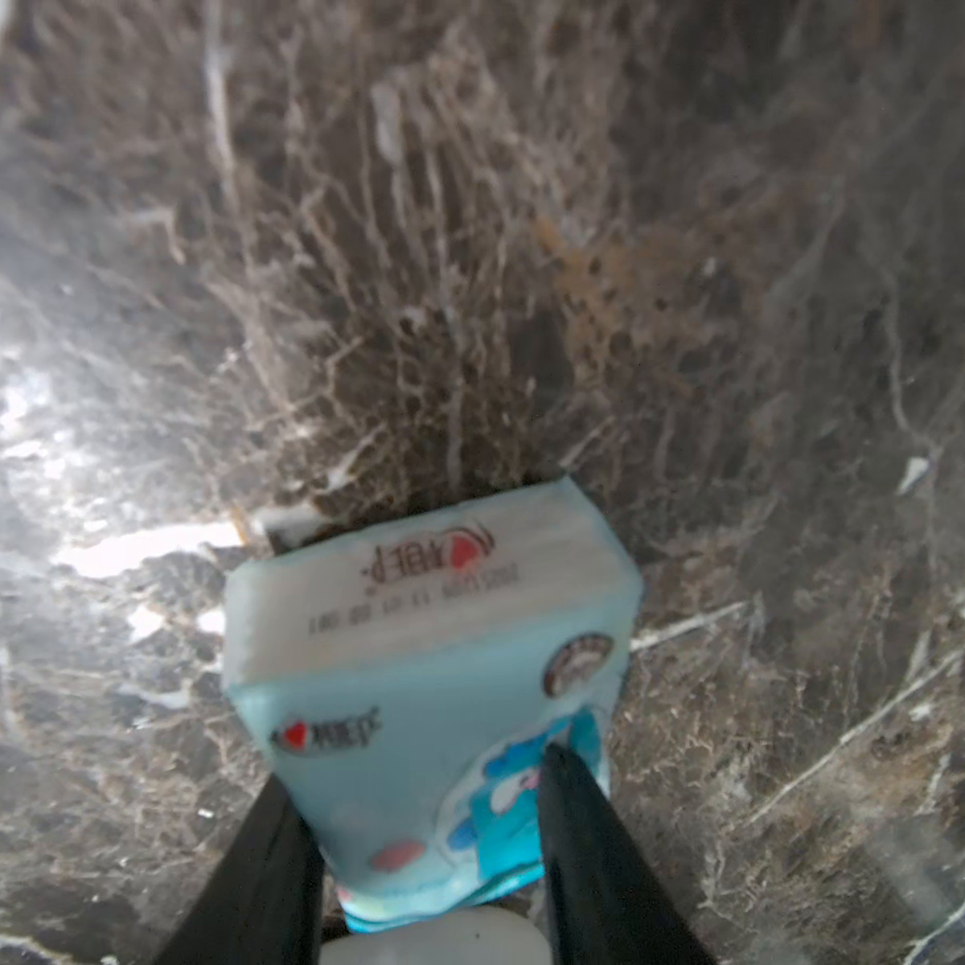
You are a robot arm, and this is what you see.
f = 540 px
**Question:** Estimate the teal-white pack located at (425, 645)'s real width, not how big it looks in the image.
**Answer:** Just about 5.0 cm.

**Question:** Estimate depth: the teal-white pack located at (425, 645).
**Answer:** It's 6.9 cm away.

